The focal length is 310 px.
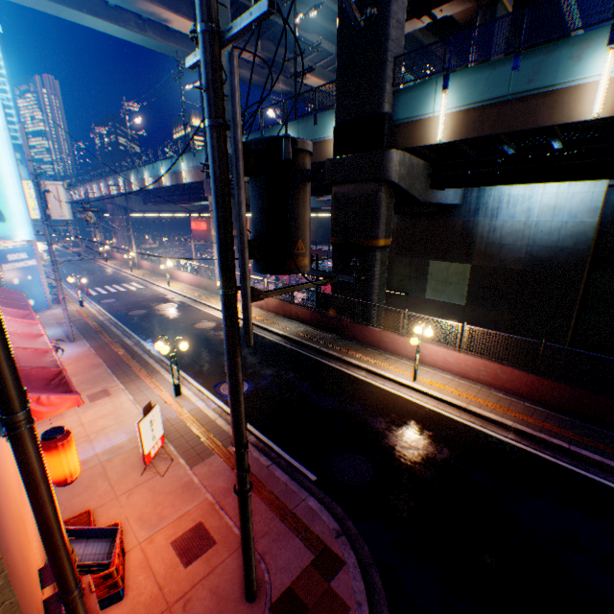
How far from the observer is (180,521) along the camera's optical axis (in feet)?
21.8

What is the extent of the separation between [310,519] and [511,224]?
20712mm

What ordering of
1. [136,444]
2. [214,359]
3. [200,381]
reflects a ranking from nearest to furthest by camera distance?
[136,444] < [200,381] < [214,359]

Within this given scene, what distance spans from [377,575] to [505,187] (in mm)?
21590

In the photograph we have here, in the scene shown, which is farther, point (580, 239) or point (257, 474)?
point (580, 239)

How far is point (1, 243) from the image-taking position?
18172mm

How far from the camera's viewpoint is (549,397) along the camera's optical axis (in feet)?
34.3

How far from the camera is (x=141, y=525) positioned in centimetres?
655

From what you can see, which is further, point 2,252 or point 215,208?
point 2,252

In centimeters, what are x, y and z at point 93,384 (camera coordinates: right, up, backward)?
(-835, -302, -1202)

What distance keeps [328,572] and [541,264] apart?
67.6 ft

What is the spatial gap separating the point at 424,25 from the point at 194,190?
2800 cm

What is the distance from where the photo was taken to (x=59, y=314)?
2050 centimetres

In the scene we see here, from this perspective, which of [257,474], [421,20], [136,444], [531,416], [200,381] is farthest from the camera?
[421,20]

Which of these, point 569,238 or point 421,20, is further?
point 421,20

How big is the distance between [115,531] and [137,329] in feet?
47.6

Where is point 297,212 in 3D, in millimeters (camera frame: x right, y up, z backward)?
(-113, 1177, -3822)

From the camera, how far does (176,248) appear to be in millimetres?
53938

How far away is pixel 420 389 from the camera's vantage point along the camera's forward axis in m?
11.7

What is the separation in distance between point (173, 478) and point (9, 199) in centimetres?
680

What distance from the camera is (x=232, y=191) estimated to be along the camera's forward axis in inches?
947

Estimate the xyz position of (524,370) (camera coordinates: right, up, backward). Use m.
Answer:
(7.61, -2.24, -10.76)

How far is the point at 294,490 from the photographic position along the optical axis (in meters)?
7.37
